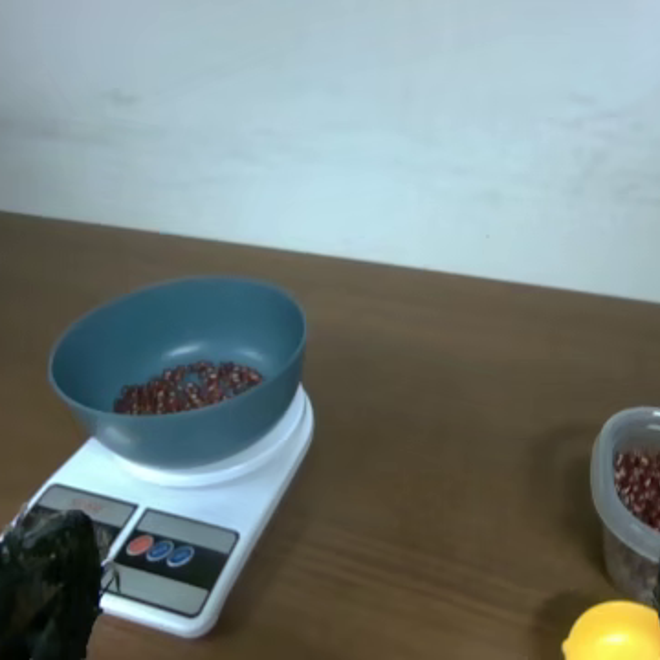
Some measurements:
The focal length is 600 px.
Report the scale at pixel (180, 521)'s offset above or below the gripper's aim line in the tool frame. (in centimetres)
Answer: 19.4 down
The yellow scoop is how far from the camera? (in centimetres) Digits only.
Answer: 29.3
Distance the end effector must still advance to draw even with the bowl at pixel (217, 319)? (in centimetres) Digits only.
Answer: 36.5
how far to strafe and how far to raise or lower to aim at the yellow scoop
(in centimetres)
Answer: 11.2 right and 18.8 down
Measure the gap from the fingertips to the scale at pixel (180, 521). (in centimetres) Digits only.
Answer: 32.0
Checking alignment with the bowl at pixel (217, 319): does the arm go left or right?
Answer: left
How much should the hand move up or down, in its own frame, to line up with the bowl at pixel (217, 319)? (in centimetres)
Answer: 12.0 down
